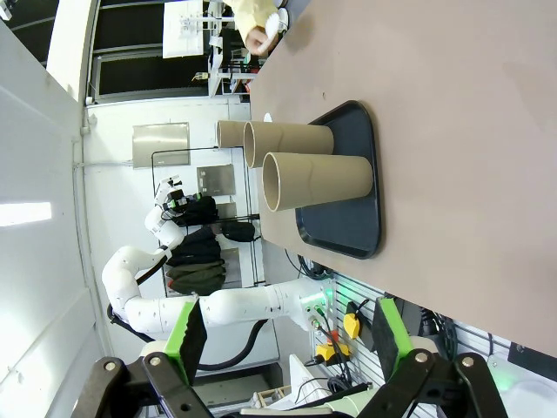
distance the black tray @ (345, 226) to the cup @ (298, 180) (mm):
195
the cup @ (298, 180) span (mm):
171
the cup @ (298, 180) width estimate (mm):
70
